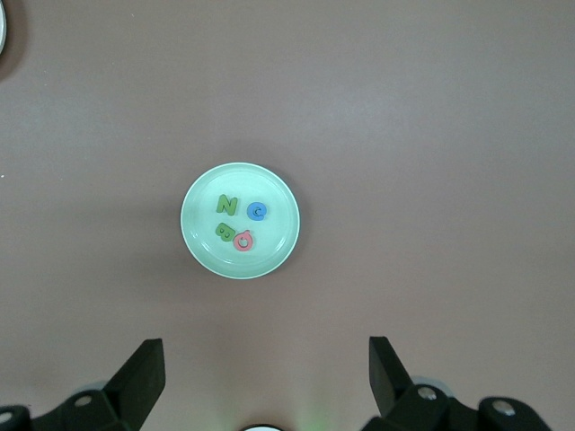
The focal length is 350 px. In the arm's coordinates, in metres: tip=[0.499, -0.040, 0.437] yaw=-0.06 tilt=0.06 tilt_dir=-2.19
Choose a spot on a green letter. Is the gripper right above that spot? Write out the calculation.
Green letter: at (225, 204)
Where the gripper would land: (288, 209)
Gap right in the image ≈ -0.109 m
Gap up in the image ≈ 0.009 m
Image right, in the arm's axes = (cos(yaw), sin(yaw)) = (cos(-0.06), sin(-0.06)) = (0.998, -0.060)
Image up, in the arm's axes = (-sin(yaw), cos(yaw)) = (0.060, 0.998)
Move = gap right × image right + gap up × image up = -0.109 × (0.998, -0.060) + 0.009 × (0.060, 0.998) = (-0.108, 0.016) m
New position = tip + move = (0.499, -0.040) + (-0.108, 0.016) = (0.391, -0.024) m
Length of the move = √((-0.108)² + 0.016²) = 0.109 m
Lined up (within 0.02 m)? 0.109 ≥ 0.02, so no
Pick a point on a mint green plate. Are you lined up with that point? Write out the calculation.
Mint green plate: at (240, 213)
Where the gripper would land: (288, 209)
Gap right in the image ≈ -0.083 m
Gap up in the image ≈ -0.006 m
Image right, in the arm's axes = (cos(yaw), sin(yaw)) = (cos(-0.06), sin(-0.06)) = (0.998, -0.060)
Image up, in the arm's axes = (-sin(yaw), cos(yaw)) = (0.060, 0.998)
Move = gap right × image right + gap up × image up = -0.083 × (0.998, -0.060) + (-0.006) × (0.060, 0.998) = (-0.083, -0.001) m
New position = tip + move = (0.499, -0.040) + (-0.083, -0.001) = (0.416, -0.041) m
Length of the move = √((-0.083)² + (-0.001)²) = 0.083 m
Lined up (within 0.02 m)? 0.083 ≥ 0.02, so no
